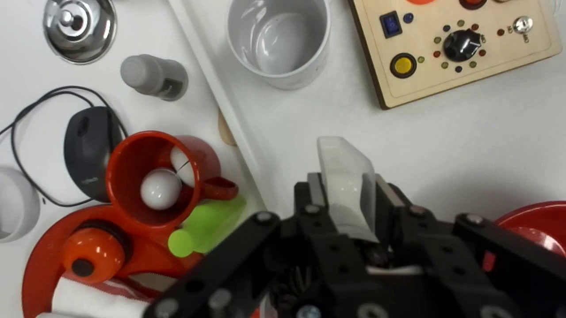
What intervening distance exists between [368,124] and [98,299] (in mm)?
357

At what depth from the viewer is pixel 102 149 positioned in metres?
0.359

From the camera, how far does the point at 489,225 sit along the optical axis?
116 millimetres

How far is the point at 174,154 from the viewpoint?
0.330 metres

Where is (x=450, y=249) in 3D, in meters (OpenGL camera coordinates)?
(0.050, -0.027, -0.097)

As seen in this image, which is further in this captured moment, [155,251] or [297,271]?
[155,251]

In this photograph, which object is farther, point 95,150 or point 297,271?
point 95,150

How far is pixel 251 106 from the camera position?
0.353 metres

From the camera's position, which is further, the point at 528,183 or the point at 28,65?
the point at 28,65

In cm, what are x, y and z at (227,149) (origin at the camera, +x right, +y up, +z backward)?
(-6.2, 1.1, -36.4)

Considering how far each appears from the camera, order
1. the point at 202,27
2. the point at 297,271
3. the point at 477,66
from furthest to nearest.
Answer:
the point at 202,27 → the point at 477,66 → the point at 297,271

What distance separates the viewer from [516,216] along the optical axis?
0.265 metres

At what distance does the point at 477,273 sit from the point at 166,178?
0.949 ft

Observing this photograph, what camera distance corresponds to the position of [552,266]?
3.78 inches

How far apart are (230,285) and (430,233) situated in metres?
0.067

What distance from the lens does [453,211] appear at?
0.330m

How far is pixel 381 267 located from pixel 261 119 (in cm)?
25.8

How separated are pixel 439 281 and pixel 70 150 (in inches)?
15.67

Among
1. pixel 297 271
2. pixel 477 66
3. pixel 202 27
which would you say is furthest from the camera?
pixel 202 27

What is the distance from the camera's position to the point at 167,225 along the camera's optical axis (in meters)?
0.294

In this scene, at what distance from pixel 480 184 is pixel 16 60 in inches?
21.32

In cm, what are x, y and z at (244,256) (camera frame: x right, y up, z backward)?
(-1.2, -3.0, -10.0)

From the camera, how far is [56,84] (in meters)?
0.387
